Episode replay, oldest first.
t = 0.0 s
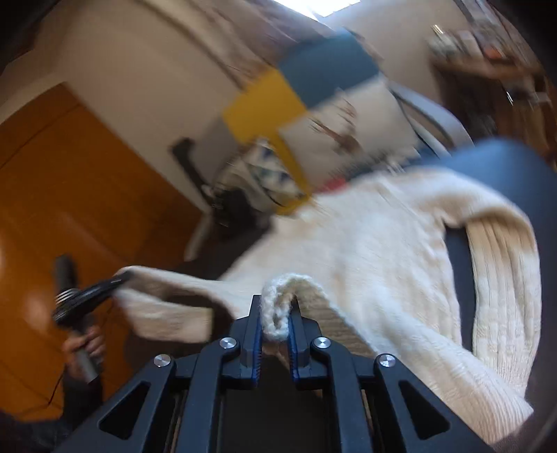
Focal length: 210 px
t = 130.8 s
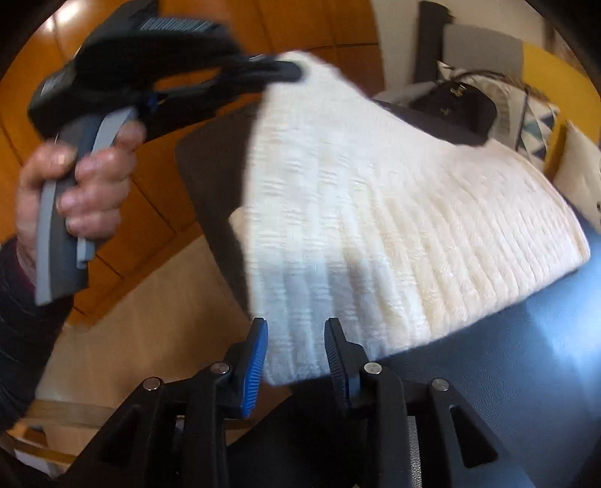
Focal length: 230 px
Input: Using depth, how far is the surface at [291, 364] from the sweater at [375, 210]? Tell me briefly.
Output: Just about 146 mm.
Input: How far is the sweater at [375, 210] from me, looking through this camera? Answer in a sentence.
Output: That's 197 mm.
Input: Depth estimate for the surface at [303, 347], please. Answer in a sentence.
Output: It's 153 mm away.
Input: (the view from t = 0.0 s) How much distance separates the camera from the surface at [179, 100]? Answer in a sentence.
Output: The camera is 1028 mm from the surface at [179, 100].
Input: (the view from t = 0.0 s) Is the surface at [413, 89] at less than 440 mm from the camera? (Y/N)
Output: N
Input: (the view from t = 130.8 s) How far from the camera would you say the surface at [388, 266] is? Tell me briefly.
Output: 167 mm or so.
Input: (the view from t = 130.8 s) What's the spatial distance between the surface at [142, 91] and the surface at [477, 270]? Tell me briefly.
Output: Around 293 mm, point to point.
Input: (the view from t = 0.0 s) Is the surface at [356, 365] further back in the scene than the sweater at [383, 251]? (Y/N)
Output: N
